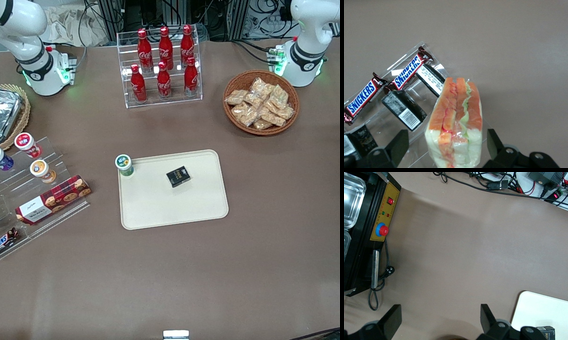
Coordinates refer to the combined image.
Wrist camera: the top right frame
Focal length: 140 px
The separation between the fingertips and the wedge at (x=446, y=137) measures 39 mm.
